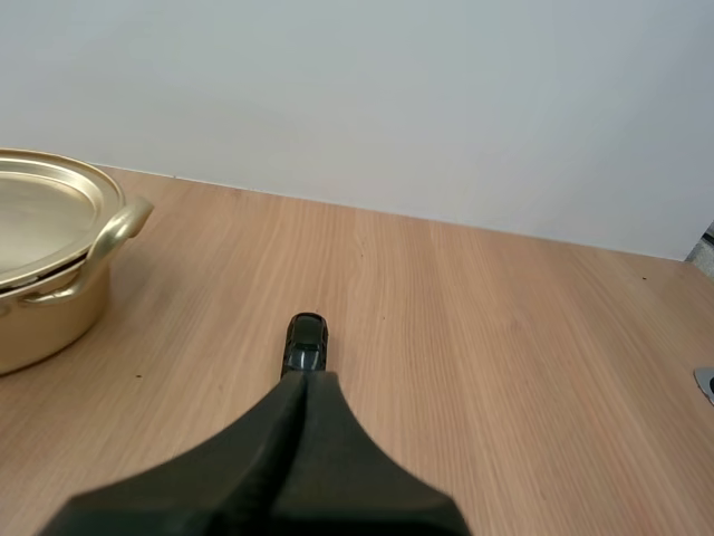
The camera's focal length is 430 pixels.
**What depth does the camera see the spot at (553,270) at (mm)? Roughly is fine.**
446mm

**what's the gap in depth from the car at (306,341) to the spot at (428,290)
[mm] Roughly is fine.**
108mm

**How far off is the spot at (268,34) from the car at (306,341) (mm)? Roughly is fine.**
289mm

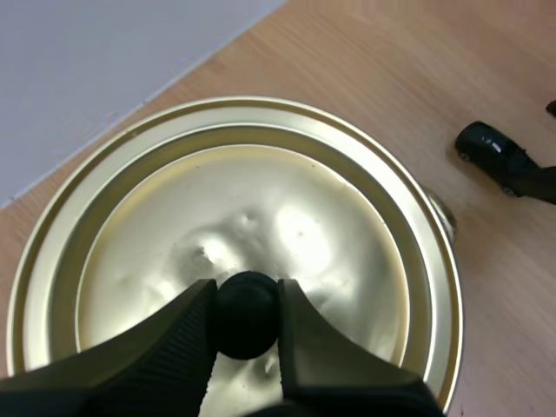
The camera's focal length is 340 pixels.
**What depth does the camera see the spot at (174,74) at (mm)? Roughly is fine.**
311mm

**what's the gap in depth from the spot at (519,174) to the spot at (23,41)
[mm] Roughly is fine.**
87mm

**How far off is the spot at (511,135) from the spot at (373,82) (mm)? Roughly is fine.**
122mm

